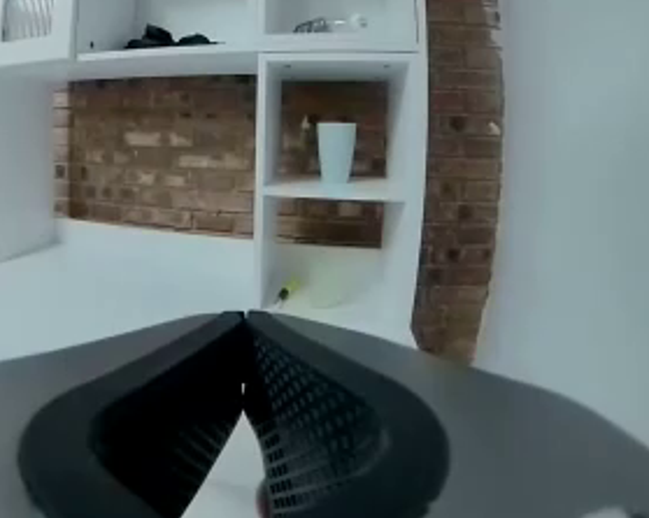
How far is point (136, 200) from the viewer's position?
3.147 feet

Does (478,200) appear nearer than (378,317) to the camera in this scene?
No

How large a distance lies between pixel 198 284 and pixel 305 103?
544 millimetres

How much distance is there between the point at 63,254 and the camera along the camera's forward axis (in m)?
0.848

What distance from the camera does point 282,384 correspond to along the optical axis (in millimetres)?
100

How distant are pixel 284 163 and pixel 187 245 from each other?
349mm

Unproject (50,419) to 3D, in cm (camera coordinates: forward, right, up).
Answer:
(5.0, -4.4, -3.1)

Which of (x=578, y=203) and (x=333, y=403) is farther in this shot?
(x=578, y=203)

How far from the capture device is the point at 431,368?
0.291ft

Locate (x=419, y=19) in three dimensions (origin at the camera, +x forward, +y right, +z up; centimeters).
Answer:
(52.3, 18.7, 40.4)

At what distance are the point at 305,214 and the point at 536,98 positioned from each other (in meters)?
0.653

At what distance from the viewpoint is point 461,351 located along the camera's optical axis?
112.5 cm

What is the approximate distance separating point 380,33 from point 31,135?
0.955m

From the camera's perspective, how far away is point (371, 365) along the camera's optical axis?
8.9cm

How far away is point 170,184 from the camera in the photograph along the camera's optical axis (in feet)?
3.090

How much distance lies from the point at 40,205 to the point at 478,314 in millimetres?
1343

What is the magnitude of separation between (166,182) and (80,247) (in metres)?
0.345

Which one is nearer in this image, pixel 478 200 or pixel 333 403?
pixel 333 403

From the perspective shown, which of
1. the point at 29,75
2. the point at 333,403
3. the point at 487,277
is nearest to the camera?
the point at 333,403

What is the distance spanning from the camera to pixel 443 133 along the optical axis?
35.55 inches

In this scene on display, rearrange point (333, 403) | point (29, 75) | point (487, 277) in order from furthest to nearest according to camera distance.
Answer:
point (487, 277), point (29, 75), point (333, 403)

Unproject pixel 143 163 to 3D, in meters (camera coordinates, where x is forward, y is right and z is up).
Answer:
(0.919, -0.535, 0.263)

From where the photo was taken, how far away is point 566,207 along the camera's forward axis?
2.255ft
